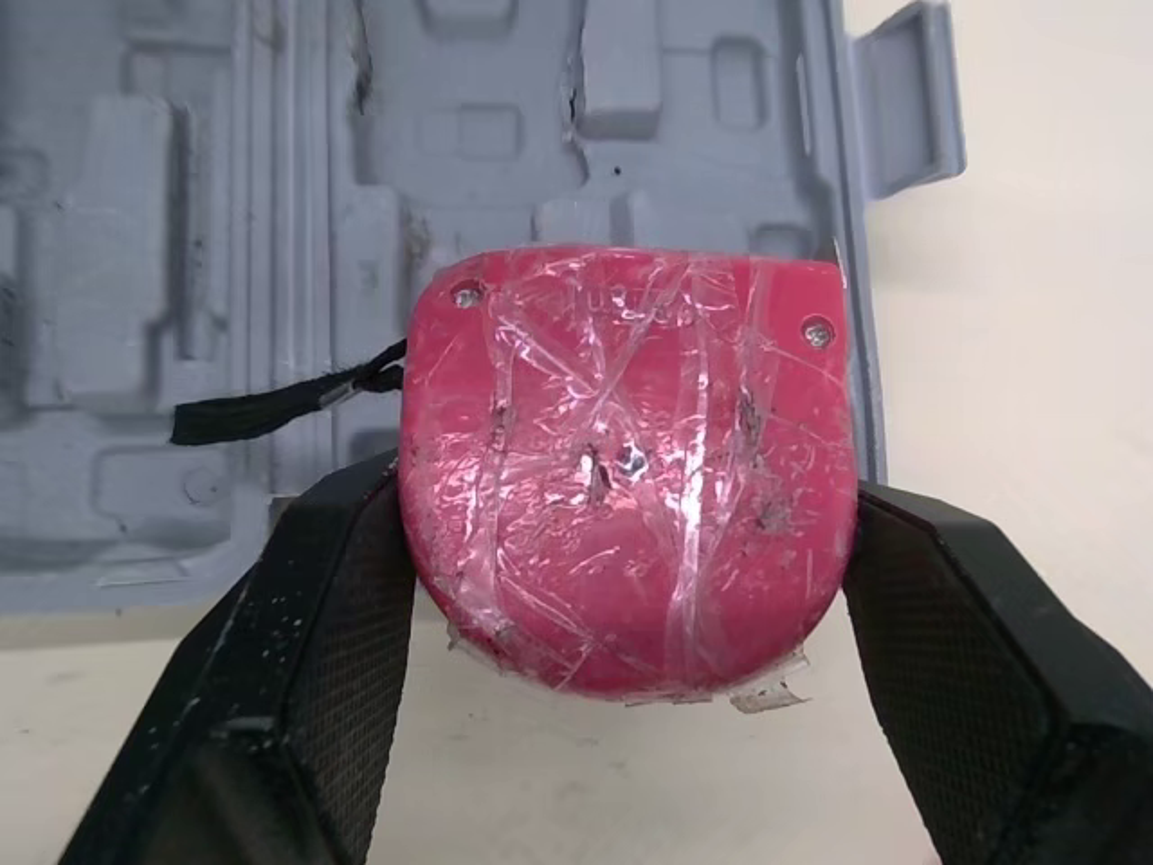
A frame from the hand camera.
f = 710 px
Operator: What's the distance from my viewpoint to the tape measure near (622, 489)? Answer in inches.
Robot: ~3.3 inches
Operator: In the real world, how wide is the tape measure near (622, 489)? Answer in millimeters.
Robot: ~55 millimeters
